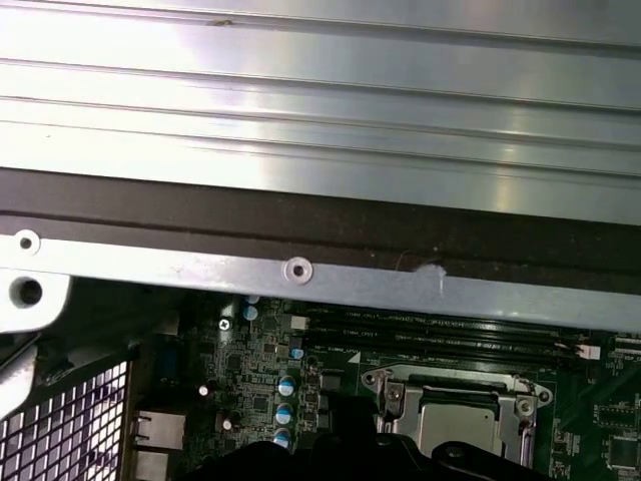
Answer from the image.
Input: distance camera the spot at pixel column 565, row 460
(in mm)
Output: 211 millimeters.
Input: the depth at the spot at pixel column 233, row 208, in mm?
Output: 70 millimeters.
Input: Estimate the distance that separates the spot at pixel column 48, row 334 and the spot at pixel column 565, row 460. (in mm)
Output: 248 millimeters.
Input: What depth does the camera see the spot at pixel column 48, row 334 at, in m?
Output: 0.091 meters.
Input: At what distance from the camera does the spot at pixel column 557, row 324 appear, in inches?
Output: 2.7 inches.
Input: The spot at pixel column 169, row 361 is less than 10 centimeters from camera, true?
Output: No.
